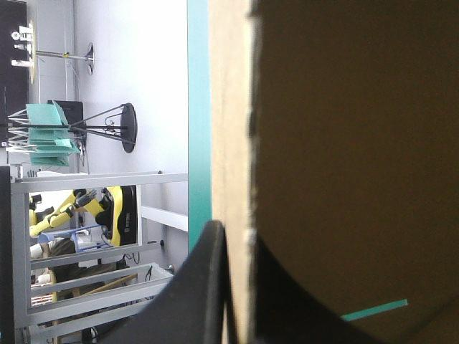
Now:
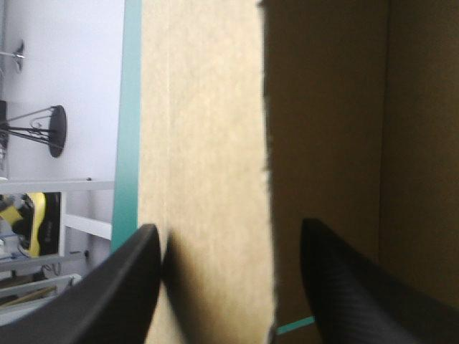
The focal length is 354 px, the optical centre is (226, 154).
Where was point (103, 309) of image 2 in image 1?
on the gripper
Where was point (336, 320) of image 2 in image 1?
on the gripper
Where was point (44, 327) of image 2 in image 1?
on the gripper
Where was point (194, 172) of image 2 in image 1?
moved
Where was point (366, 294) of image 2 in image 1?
on the gripper
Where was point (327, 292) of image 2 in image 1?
on the gripper
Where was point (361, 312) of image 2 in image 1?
on the gripper
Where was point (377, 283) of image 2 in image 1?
on the gripper
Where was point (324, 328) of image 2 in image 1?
on the gripper
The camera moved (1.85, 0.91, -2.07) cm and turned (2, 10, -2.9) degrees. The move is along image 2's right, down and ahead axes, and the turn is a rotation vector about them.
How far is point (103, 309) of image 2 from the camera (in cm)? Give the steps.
Match in image 1: it moves with the camera, so can't triangulate
Estimated depth ~ 7.1 cm
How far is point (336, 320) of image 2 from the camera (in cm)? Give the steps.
Match in image 1: it moves with the camera, so can't triangulate
Estimated depth ~ 8.6 cm
